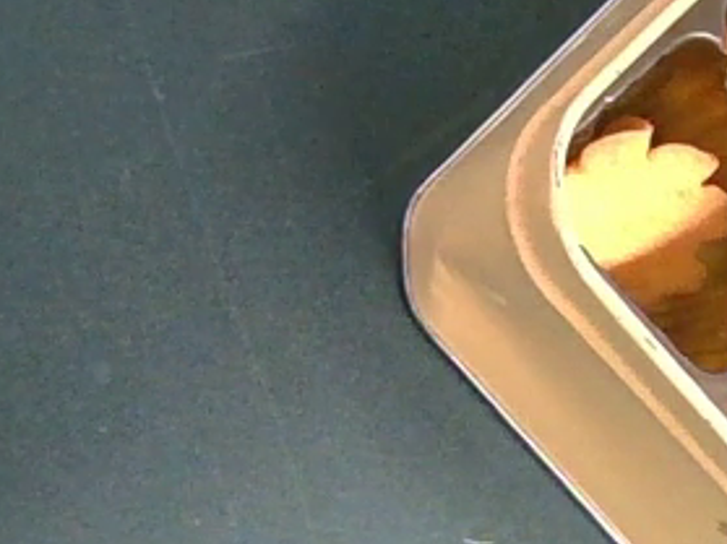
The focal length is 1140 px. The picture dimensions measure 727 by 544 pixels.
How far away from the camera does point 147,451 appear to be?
0.197m

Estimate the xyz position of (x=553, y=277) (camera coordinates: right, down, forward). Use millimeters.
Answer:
(27, 1, 173)

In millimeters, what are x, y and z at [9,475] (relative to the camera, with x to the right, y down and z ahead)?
(-61, 35, 188)

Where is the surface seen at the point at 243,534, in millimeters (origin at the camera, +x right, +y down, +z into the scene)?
(-22, 48, 200)

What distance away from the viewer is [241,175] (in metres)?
0.211

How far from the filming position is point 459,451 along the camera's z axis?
0.217 meters

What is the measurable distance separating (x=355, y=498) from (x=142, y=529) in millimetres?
40

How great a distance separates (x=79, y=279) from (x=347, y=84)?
0.209 ft

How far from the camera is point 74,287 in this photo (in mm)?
198

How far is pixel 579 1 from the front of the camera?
241 mm

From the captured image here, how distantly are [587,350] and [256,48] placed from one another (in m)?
0.086

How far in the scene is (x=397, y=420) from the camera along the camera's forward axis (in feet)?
0.702

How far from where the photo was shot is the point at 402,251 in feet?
0.720

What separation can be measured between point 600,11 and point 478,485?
9.2 centimetres

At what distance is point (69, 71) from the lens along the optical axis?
20.4cm

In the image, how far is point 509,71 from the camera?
9.20 inches

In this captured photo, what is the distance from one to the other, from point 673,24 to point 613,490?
8.0 cm

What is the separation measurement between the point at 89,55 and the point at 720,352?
0.119 metres
